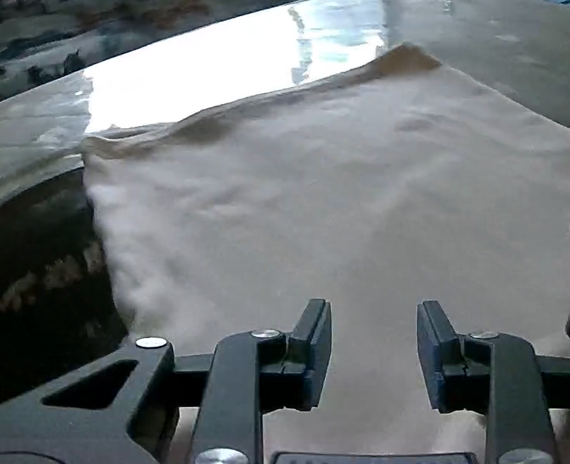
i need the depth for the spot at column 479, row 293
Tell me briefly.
I'd say 21.2 cm.

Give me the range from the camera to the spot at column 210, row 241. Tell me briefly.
Maybe 27.7 cm.

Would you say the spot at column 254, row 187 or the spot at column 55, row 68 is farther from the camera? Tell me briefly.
The spot at column 55, row 68 is deeper.

